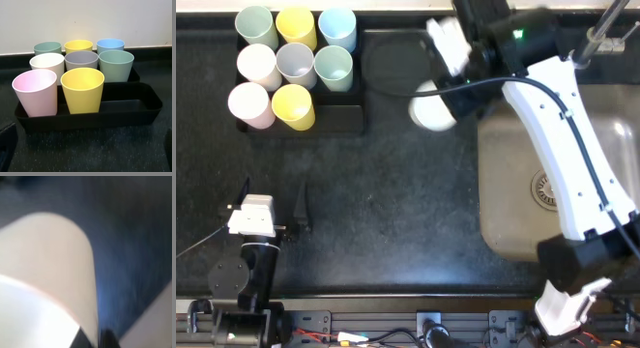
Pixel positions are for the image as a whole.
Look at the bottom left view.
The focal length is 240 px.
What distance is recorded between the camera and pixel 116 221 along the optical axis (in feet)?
1.00

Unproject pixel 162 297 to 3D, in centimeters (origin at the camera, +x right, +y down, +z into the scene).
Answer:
(10.2, 4.7, 31.3)

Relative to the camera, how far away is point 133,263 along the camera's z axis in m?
0.31

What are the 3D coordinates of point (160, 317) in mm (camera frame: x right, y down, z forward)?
(101, 75, 318)

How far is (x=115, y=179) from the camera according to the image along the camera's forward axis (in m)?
0.29

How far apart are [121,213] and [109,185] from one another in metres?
0.04

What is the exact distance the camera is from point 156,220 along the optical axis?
0.976ft

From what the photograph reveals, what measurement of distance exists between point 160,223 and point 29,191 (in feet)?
0.57

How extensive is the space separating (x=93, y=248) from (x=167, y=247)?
9.6 centimetres

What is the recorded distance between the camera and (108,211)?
0.30 metres

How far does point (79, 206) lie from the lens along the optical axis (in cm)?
30.6

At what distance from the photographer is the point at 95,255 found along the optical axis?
315mm

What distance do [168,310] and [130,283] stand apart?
0.206 feet

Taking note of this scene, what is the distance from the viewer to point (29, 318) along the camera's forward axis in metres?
0.13
